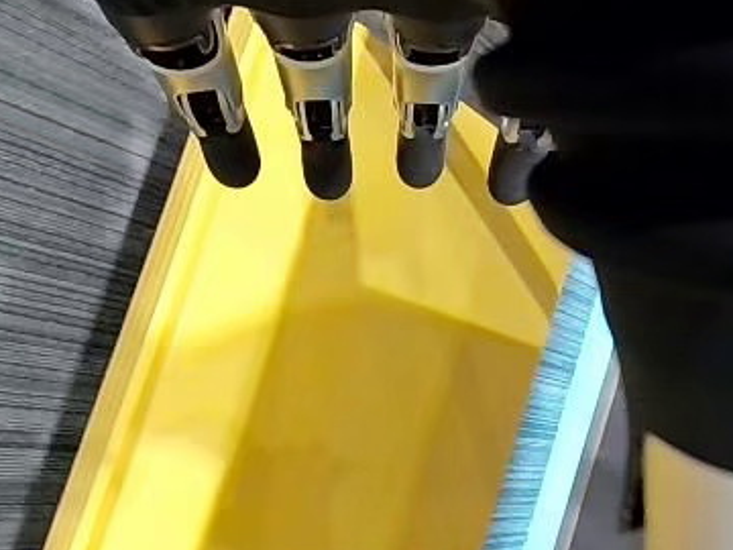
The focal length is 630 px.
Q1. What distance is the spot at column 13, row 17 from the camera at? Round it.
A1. 51 cm

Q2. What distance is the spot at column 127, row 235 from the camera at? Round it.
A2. 58 cm

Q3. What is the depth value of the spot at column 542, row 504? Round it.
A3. 92 cm

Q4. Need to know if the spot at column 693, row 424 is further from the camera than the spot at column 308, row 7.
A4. No

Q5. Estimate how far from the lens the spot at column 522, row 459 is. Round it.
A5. 88 cm

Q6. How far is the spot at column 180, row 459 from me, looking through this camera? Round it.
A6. 41 cm

